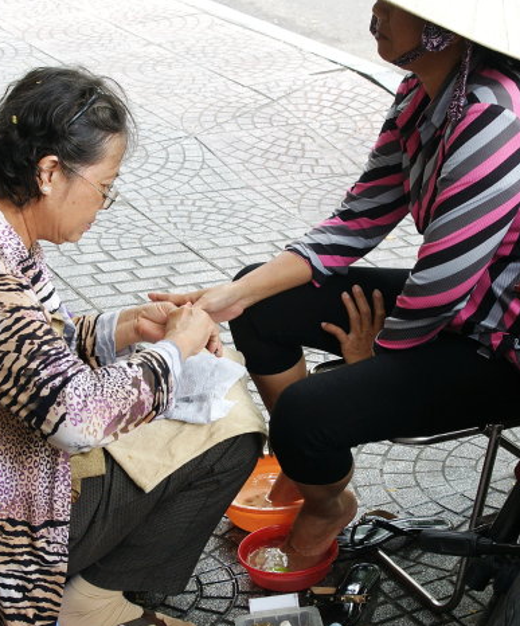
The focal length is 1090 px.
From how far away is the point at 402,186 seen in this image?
2.90 metres

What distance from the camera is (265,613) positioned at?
252 centimetres

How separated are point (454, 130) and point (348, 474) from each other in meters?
0.86

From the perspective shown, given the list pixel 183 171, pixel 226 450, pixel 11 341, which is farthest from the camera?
pixel 183 171

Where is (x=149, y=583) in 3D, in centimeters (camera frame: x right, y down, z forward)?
(-27, 66, 262)

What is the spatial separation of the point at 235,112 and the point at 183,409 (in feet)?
13.6

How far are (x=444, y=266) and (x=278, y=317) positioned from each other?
61cm

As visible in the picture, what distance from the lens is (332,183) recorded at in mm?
5540

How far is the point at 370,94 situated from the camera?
6668mm

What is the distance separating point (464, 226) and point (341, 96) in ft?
14.4

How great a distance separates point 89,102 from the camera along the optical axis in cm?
225

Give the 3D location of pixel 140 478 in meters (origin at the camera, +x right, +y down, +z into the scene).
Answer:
(-0.27, 0.37, 2.43)

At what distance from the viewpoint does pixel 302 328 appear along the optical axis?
290 cm

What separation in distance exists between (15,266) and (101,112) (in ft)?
1.19

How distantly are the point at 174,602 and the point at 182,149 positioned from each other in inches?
140

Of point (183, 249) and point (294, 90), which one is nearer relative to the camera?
point (183, 249)

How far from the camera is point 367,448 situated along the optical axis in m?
3.54

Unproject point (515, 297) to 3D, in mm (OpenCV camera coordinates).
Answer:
(579, -34, 2487)

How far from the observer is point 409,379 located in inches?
98.1

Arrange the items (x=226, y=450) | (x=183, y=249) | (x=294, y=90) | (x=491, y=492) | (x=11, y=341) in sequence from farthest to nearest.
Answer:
1. (x=294, y=90)
2. (x=183, y=249)
3. (x=491, y=492)
4. (x=226, y=450)
5. (x=11, y=341)

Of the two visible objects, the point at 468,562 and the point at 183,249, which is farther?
the point at 183,249

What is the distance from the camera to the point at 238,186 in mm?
5514

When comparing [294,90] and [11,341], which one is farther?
[294,90]
